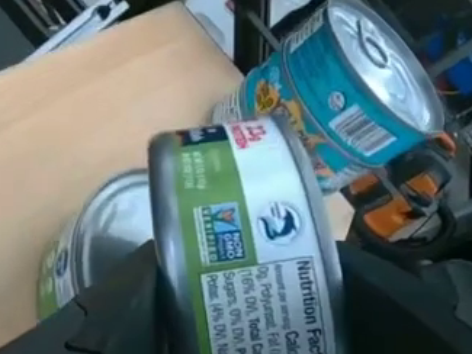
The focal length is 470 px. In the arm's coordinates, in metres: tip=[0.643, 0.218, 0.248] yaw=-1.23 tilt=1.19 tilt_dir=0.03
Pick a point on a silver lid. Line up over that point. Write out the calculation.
Silver lid: pixel (86, 269)
Going straight down, the gripper lands at: (245, 259)
Offset right in the image ≈ -0.018 m
Offset up in the image ≈ 0.014 m (measured parallel to the ground, though from here the point appears below the landing spot)
Image right, in the arm's axes = (cos(yaw), sin(yaw)) = (cos(-1.23), sin(-1.23)) = (0.334, -0.942)
Image up, in the arm's axes = (-sin(yaw), cos(yaw)) = (0.942, 0.334)
Move = offset right × image right + offset up × image up = -0.018 × (0.334, -0.942) + 0.014 × (0.942, 0.334) = (0.007, 0.022) m
New position = tip + move = (0.643, 0.218) + (0.007, 0.022) = (0.650, 0.240) m
Length of the move = √(0.007² + 0.022²) = 0.023 m
Lined up to begin with (within 0.02 m)? 0.023 ≥ 0.02, so no
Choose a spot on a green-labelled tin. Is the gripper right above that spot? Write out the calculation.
Green-labelled tin: pixel (251, 257)
Going straight down, the gripper lands at: (245, 259)
Offset right in the image ≈ -0.013 m
Offset up in the image ≈ -0.012 m
Image right, in the arm's axes = (cos(yaw), sin(yaw)) = (cos(-1.23), sin(-1.23)) = (0.334, -0.942)
Image up, in the arm's axes = (-sin(yaw), cos(yaw)) = (0.942, 0.334)
Move = offset right × image right + offset up × image up = -0.013 × (0.334, -0.942) + (-0.012) × (0.942, 0.334) = (-0.016, 0.008) m
New position = tip + move = (0.643, 0.218) + (-0.016, 0.008) = (0.627, 0.226) m
Length of the move = √((-0.016)² + 0.008²) = 0.018 m
Lined up (within 0.02 m)? 0.018 < 0.02, so yes
